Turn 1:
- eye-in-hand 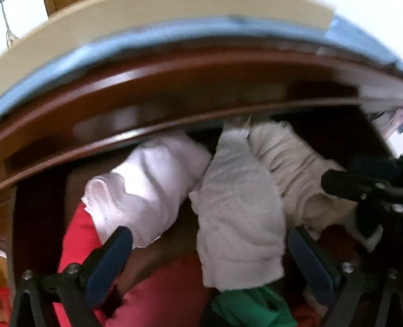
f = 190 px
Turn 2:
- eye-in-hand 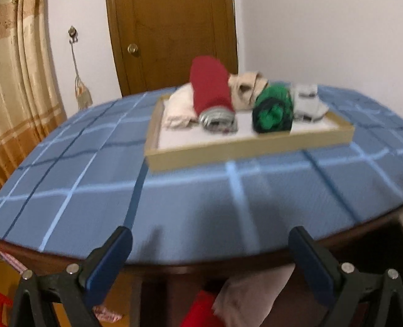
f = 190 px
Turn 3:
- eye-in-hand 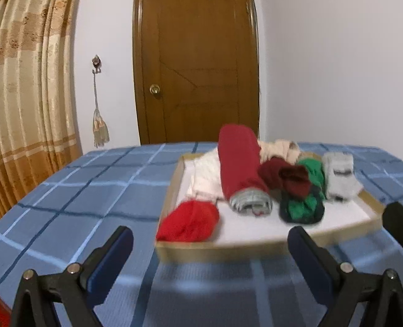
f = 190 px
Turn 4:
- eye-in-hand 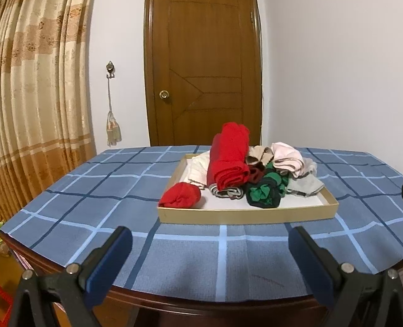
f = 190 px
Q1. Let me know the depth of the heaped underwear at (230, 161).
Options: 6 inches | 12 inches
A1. 12 inches

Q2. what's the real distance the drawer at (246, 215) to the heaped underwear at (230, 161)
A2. 4 inches

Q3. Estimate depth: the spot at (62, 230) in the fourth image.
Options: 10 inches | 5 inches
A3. 10 inches

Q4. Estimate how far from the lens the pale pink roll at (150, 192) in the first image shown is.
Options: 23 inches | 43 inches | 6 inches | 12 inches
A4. 6 inches

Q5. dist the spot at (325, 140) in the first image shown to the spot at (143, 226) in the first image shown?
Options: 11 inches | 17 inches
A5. 11 inches

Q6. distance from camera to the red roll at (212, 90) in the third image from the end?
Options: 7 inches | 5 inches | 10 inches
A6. 10 inches

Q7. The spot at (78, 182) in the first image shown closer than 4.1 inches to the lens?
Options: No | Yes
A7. No

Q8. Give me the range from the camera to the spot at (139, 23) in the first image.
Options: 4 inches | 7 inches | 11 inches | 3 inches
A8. 4 inches

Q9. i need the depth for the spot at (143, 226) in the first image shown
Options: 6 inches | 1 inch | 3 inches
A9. 6 inches

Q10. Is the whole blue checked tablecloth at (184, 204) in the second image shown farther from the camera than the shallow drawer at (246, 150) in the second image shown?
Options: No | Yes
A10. No

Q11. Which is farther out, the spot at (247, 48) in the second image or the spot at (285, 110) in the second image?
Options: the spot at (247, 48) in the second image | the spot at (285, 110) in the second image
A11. the spot at (247, 48) in the second image

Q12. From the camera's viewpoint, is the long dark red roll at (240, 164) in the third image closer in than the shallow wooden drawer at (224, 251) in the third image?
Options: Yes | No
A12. No

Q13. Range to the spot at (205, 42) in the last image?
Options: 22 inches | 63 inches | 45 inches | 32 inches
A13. 45 inches

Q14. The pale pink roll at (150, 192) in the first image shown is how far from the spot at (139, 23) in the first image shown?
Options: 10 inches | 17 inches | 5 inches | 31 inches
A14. 5 inches

